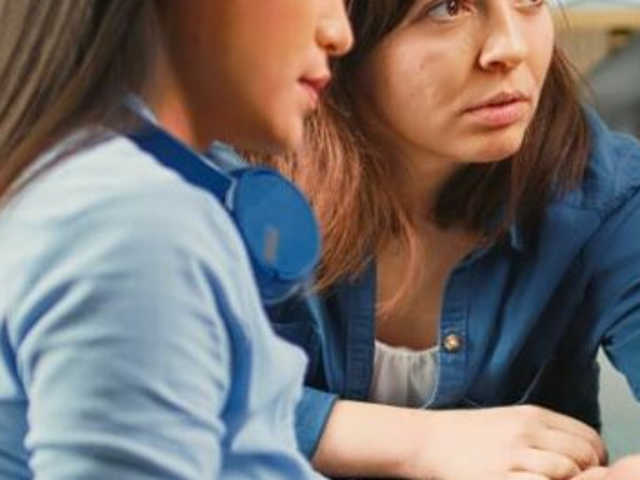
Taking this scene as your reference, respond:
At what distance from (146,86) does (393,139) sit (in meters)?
0.63

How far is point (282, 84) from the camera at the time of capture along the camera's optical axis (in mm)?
1130

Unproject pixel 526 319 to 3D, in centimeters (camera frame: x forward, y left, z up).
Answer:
(175, -15, -6)

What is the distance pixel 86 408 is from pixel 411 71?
723 millimetres

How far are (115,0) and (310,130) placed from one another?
0.64 meters

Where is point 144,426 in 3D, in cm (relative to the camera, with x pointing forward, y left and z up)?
(100, 7, -8)

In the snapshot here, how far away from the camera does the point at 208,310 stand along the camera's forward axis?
1033 mm

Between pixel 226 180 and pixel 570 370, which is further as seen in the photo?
pixel 570 370

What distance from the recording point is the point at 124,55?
113 cm

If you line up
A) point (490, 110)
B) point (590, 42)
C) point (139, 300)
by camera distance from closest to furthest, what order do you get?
point (139, 300)
point (490, 110)
point (590, 42)

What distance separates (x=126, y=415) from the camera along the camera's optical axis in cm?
100

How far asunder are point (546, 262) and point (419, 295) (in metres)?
0.10

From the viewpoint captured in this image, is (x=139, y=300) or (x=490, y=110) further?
(x=490, y=110)

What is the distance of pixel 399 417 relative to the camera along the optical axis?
1609 millimetres

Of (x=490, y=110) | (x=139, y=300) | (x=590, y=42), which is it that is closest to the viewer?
(x=139, y=300)

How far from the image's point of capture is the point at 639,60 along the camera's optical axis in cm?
451

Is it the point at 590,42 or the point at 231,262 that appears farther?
the point at 590,42

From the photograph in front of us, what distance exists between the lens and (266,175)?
3.74 ft

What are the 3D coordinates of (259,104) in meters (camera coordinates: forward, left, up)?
(1.13, 0.03, 0.06)

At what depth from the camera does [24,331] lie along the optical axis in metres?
1.03

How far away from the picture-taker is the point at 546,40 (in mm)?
1693

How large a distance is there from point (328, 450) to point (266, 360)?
1.71ft

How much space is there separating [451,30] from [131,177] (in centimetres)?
66
